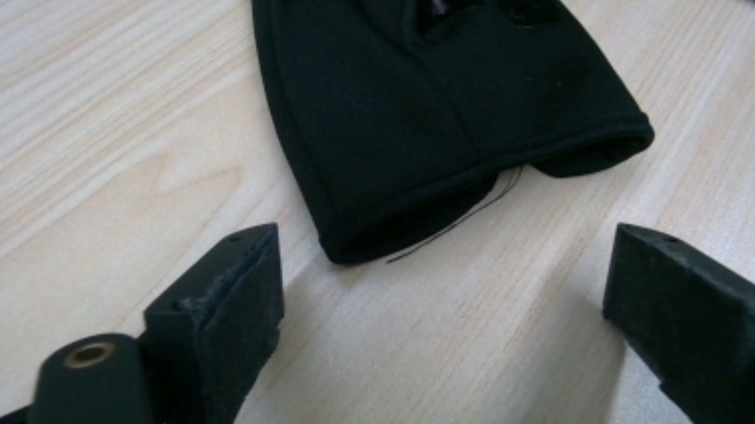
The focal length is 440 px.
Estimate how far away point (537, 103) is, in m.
0.102
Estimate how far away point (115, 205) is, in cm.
12.0
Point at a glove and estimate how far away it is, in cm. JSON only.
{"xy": [443, 83], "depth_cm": 10.7}
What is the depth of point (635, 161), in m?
0.126
